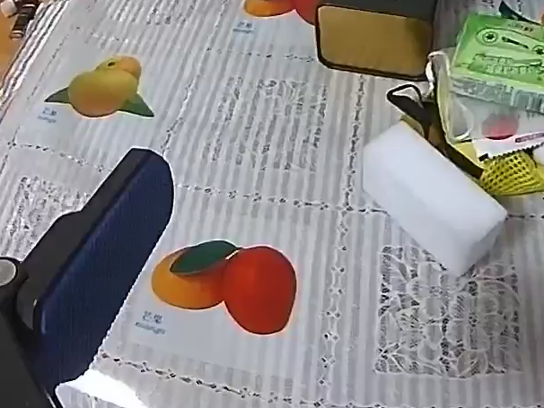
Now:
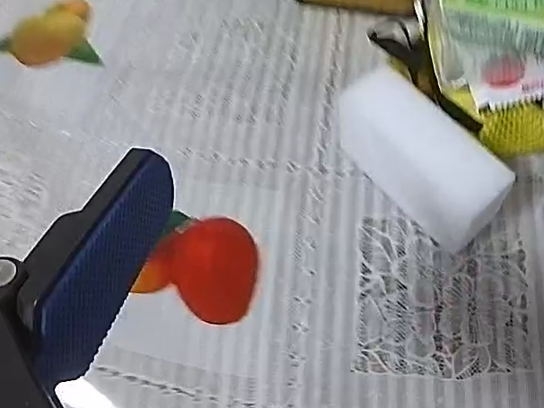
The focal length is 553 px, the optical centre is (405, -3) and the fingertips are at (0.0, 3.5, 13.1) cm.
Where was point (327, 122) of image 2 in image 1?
[352, 169]
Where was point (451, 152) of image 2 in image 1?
[456, 193]
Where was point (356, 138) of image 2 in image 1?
[377, 182]
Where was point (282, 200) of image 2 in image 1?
[315, 233]
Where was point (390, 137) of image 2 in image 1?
[405, 181]
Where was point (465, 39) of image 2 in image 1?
[468, 99]
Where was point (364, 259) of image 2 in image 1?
[383, 281]
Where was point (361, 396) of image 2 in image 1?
[380, 392]
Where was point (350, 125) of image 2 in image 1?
[372, 171]
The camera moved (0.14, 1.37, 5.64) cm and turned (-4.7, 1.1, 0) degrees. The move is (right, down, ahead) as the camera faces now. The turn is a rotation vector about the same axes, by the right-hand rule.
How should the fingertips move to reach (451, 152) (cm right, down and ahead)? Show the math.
In image 1: (456, 193)
Lens distortion: small
Without the rotation = (456, 193) rotated by (4.7, -1.1, 0) degrees = (444, 143)
Disparity in y = 143 - 152 = -9 px, too small to triangulate
Depth by eye ≈ 21.8 cm
Right of the camera ≈ 1.9 cm
Down from the camera ≈ 6.3 cm
Offset = (right, down, depth) - fingertips = (1.9, 6.3, 21.8) - (0.0, 3.5, 13.1) = (1.9, 2.8, 8.7) cm
Would closing now pinch that exact spot? no
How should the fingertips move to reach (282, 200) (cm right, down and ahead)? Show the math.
In image 1: (315, 233)
Lens distortion: large, but it has little effect on this depth
Without the rotation = (315, 233) rotated by (4.7, -1.1, 0) degrees = (307, 182)
Disparity in x = 307 - 282 = 25 px
Pixels from centre = 307 - 405 = -98 px
Depth = (focal length · move right - pixels from centre · move ahead) / disparity = (553 · 0.14 - (-98) · 5.64) / 25 = (77.42 - (-552.72)) / 25 = 630.14 / 25 = 25.2 cm
Right of the camera ≈ -6.0 cm
Down from the camera ≈ 9.9 cm
Offset = (right, down, depth) - fingertips = (-6.0, 9.9, 25.2) - (0.0, 3.5, 13.1) = (-6.0, 6.4, 12.1) cm
Would closing now pinch that exact spot? no
